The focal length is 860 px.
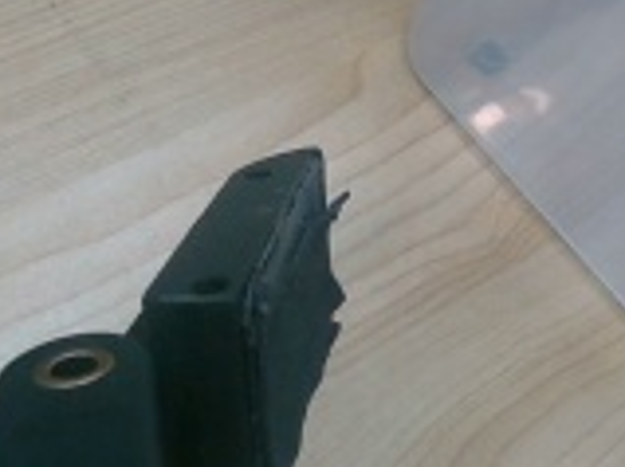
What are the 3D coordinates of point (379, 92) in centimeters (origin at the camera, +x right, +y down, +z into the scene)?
(2.2, -4.4, 26.7)

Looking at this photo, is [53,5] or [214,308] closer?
[214,308]

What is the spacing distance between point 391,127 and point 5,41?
11.4 cm

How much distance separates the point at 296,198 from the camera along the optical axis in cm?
9.7

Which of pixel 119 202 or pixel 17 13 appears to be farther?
pixel 17 13

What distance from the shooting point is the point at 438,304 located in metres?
0.232

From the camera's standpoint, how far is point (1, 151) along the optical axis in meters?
0.247

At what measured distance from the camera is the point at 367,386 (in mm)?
219

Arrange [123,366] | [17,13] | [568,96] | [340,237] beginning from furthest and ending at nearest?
[17,13], [340,237], [568,96], [123,366]

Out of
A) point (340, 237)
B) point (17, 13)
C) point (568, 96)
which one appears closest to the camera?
point (568, 96)

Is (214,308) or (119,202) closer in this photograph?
(214,308)

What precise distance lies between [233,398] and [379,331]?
0.149 m

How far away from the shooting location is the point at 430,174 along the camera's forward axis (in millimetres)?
253

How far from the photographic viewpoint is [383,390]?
0.219 m

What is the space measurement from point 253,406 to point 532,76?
167 mm

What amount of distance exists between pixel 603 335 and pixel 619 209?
37 millimetres

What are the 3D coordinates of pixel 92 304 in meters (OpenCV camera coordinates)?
(-0.053, 0.018, 0.226)

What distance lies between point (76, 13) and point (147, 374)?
0.726 ft

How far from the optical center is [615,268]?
231 millimetres

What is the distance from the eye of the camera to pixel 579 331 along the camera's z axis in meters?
0.230

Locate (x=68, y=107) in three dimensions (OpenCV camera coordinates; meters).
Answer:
(-0.066, -0.035, 0.256)

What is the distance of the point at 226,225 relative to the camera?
9.3 cm

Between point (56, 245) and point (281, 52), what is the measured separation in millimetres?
89
